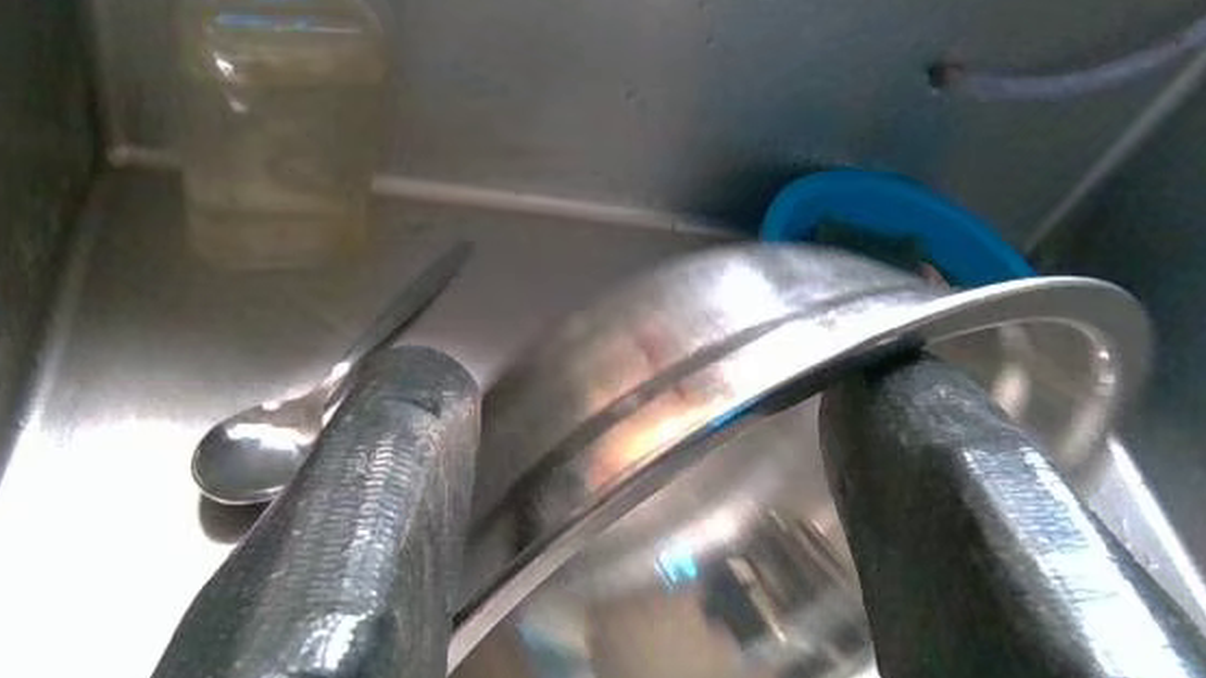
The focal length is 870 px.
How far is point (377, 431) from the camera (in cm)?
7.7
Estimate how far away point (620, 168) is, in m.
0.422
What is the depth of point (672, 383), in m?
0.098
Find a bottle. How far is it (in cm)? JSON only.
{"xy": [283, 31], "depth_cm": 29.5}
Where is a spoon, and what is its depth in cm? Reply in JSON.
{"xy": [253, 453], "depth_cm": 31.5}
